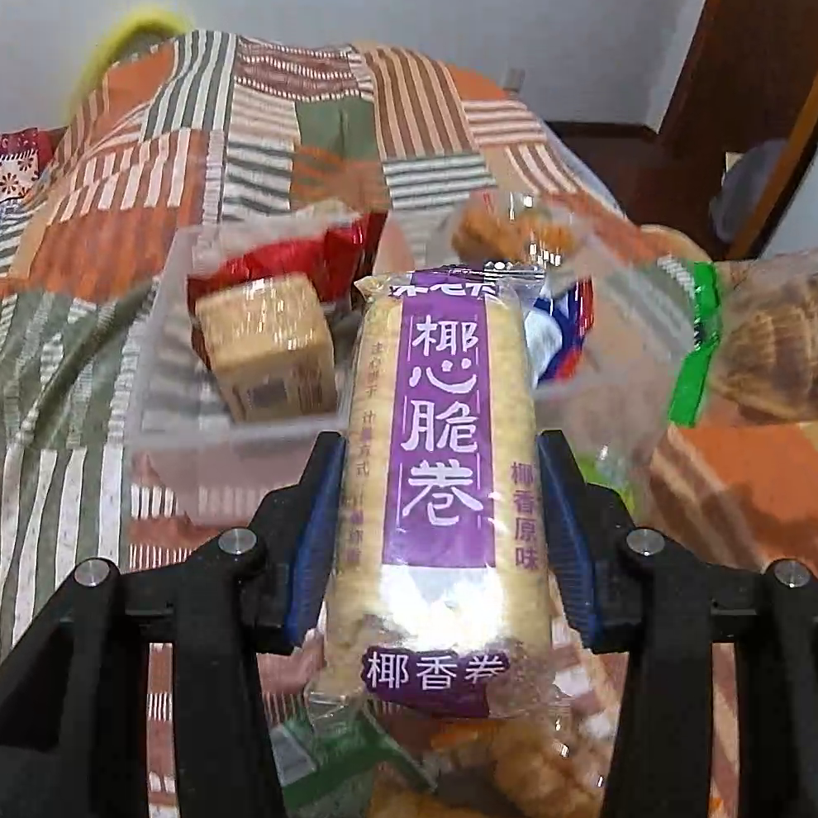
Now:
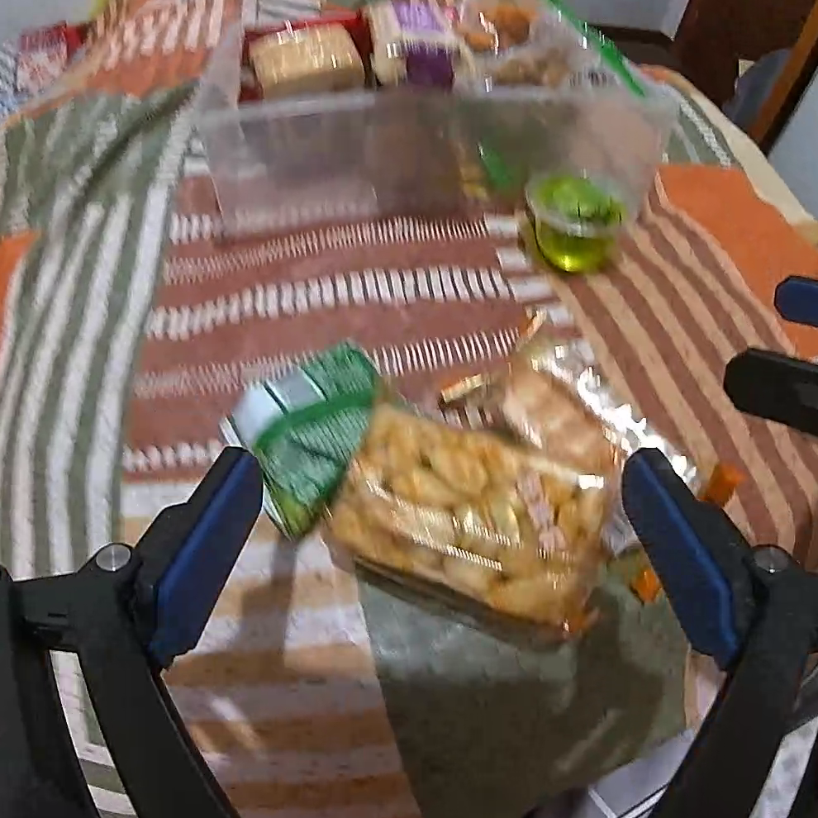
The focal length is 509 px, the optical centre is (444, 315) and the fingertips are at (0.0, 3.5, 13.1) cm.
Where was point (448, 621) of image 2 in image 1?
out of view
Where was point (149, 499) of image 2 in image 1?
[157, 817]
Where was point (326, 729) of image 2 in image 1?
out of view
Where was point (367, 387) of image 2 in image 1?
[365, 747]
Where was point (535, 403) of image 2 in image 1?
[530, 772]
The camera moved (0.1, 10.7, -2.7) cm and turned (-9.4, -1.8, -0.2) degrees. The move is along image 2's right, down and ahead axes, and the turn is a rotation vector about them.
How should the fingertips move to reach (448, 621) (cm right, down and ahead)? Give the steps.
Same point in image 1: out of view, so can't triangulate
Depth by eye ≈ 13.7 cm
Right of the camera ≈ 0.1 cm
Down from the camera ≈ 9.5 cm
From the fingertips = (right, down, depth) - fingertips = (0.1, 9.5, 13.7) - (0.0, 3.5, 13.1) = (0.1, 6.0, 0.6) cm
Between the fingers? no
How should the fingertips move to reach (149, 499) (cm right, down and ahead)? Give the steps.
Same point in image 1: (157, 817)
Lens distortion: too large to triangulate
Depth by eye ≈ 15.4 cm
Right of the camera ≈ -10.8 cm
Down from the camera ≈ 6.7 cm
From the fingertips = (right, down, depth) - fingertips = (-10.8, 6.7, 15.4) - (0.0, 3.5, 13.1) = (-10.8, 3.2, 2.3) cm
Between the fingers? no
